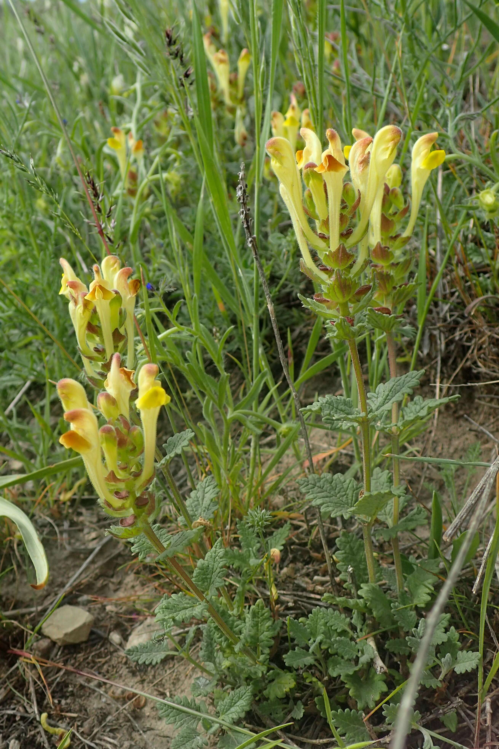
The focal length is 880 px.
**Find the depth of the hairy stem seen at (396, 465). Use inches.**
8.7

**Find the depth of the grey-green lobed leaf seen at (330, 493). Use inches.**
8.6

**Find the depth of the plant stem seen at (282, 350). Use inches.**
8.7

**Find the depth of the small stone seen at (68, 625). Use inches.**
10.6

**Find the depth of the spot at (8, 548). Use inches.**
11.7

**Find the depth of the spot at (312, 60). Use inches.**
9.5

